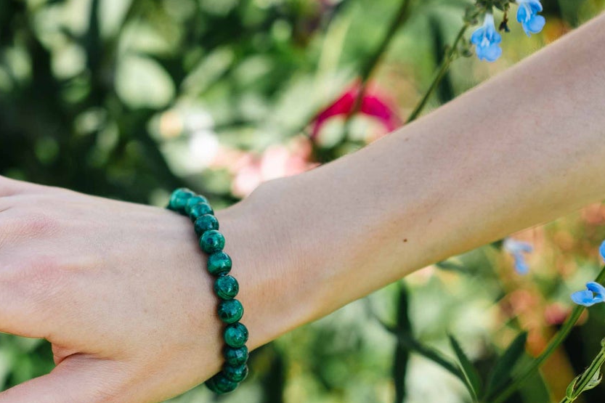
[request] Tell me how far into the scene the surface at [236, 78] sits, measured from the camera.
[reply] Roughly 74 cm.
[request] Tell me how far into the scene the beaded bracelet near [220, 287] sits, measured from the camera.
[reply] Roughly 38 cm.
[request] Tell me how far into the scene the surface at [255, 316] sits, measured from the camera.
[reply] Roughly 39 cm.
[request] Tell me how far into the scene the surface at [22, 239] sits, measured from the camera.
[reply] Roughly 38 cm.
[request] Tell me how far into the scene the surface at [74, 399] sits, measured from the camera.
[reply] Roughly 37 cm.
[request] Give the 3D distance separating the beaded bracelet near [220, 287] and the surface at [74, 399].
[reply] Straight line: 6 cm.
